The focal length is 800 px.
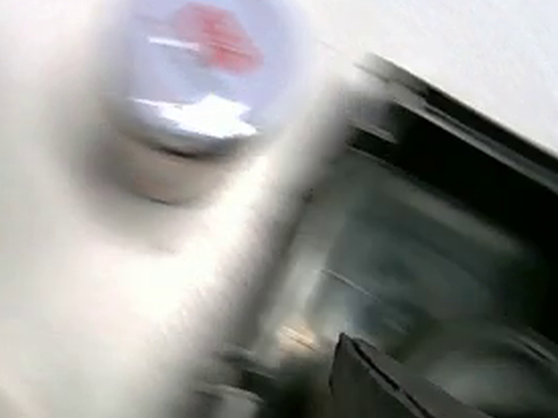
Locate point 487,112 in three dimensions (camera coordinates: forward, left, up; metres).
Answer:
(0.375, -0.091, 0.042)

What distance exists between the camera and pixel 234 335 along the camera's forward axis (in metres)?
0.330

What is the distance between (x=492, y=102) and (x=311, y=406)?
0.176 m

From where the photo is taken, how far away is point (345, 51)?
36.7 cm

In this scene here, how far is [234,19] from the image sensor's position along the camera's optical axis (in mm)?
257

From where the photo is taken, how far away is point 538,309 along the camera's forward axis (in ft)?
1.168

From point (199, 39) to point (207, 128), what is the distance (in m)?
0.029

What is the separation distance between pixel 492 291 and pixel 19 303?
19.9 cm

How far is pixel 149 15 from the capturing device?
25.2 centimetres

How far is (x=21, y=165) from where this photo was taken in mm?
326

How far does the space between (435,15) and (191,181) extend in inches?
5.96

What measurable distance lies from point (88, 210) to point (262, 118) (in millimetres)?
110

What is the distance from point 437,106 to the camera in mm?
327

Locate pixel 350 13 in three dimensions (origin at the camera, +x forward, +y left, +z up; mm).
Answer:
(372, -30, 87)

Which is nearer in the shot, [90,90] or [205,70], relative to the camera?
[205,70]

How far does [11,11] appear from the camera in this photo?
340 mm

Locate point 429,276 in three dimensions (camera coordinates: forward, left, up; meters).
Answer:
(0.349, -0.062, -0.029)

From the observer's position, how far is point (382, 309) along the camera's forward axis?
1.122 feet

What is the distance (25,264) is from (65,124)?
63mm
